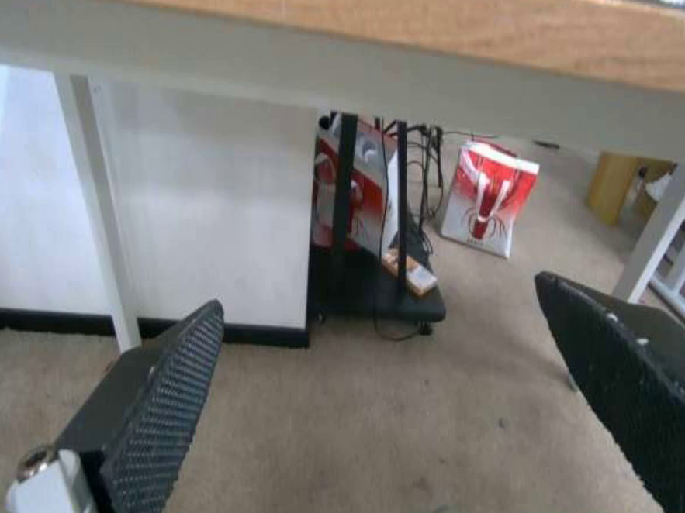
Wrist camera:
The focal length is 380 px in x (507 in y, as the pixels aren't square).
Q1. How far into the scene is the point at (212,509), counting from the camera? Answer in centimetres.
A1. 71.3 cm

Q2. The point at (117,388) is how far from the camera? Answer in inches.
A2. 3.3 in

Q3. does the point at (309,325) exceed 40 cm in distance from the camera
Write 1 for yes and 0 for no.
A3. 1

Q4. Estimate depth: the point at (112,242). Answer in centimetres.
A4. 79.1 cm

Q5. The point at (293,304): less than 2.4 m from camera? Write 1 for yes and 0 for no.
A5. 1

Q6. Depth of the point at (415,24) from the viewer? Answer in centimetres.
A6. 13.4 cm

